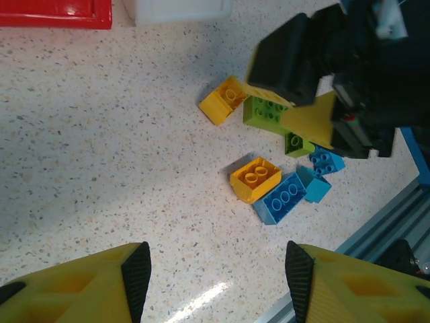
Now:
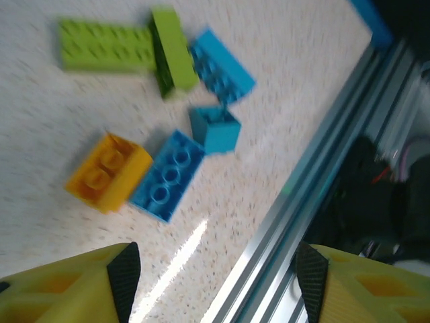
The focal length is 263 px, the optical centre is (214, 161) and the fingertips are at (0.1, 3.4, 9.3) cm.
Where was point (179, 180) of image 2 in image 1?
[287, 203]
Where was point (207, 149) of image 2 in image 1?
[307, 192]
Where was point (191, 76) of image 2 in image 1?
[312, 146]
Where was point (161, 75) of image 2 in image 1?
[291, 139]
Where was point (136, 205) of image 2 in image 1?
[264, 203]
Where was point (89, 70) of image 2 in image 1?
[255, 124]
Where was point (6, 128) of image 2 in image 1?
[209, 131]
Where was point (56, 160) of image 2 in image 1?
[225, 160]
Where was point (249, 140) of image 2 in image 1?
[325, 202]
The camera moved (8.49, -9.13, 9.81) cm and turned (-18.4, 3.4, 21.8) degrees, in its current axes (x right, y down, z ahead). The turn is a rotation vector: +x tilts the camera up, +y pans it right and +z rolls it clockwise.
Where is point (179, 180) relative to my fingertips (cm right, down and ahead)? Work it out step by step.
Same point in image 1: (287, 203)
Lens distortion: small
Without the rotation = (287, 203) rotated by (18.4, -3.4, -21.8) degrees = (266, 92)
Disparity in y = 92 - 180 = -88 px
Pixels from centre = 92 - 161 = -69 px
Depth = (focal length * move down - pixels from centre * move ahead) / disparity = (263 * (-9.13) - (-69) * 9.81) / (-88) = (-2401.19 - (-676.89)) / (-88) = -1724.3 / (-88) = 19.6 cm
Right of the camera = (x - centre x) * depth / focal length = (179 - 214) * 19.6 / 263 = -2.6 cm
Down from the camera = (y - centre y) * depth / focal length = (180 - 161) * 19.6 / 263 = 1.4 cm
Offset = (right, down, depth) - fingertips = (-2.6, 1.4, 19.6) - (0.1, 3.4, 9.3) = (-2.7, -2.0, 10.3) cm
Between the fingers? no
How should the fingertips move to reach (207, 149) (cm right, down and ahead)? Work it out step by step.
Same point in image 1: (307, 192)
Lens distortion: small
Without the rotation = (307, 192) rotated by (18.4, -3.4, -21.8) degrees = (282, 74)
Disparity in x = 282 - 207 = 75 px
Pixels from centre = 282 - 214 = 68 px
Depth = (focal length * move right - pixels from centre * move ahead) / disparity = (263 * 8.49 - 68 * 9.81) / 75 = (2232.87 - 667.08) / 75 = 1565.79 / 75 = 20.9 cm
Right of the camera = (x - centre x) * depth / focal length = (207 - 214) * 20.9 / 263 = -0.6 cm
Down from the camera = (y - centre y) * depth / focal length = (149 - 161) * 20.9 / 263 = -1.0 cm
Offset = (right, down, depth) - fingertips = (-0.6, -1.0, 20.9) - (0.1, 3.4, 9.3) = (-0.7, -4.4, 11.6) cm
Between the fingers? no
